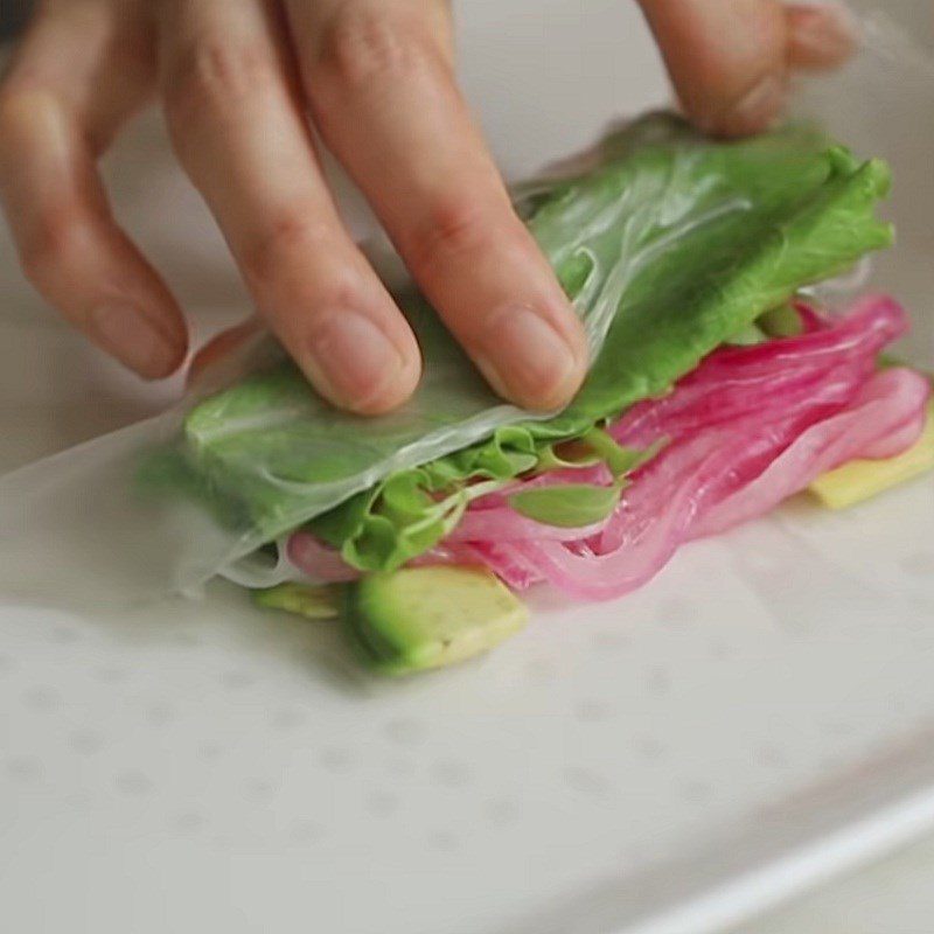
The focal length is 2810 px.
Seen from the camera, the green avocado piece at (430, 618) lies at a depth of 37 cm.
As the crow flies, the leafy green at (633, 301) to the green avocado piece at (430, 618) is 7 cm.
Measured from the camera, the closer of the surface at (74, 695) and the surface at (6, 390) is the surface at (74, 695).
The distance separating the surface at (220, 631) and the surface at (6, 390) is roughly 8 cm.
The leafy green at (633, 301) has a depth from the camera of 41 cm.
The vector from the surface at (767, 565) to the surface at (74, 695) has a length of 10 cm.
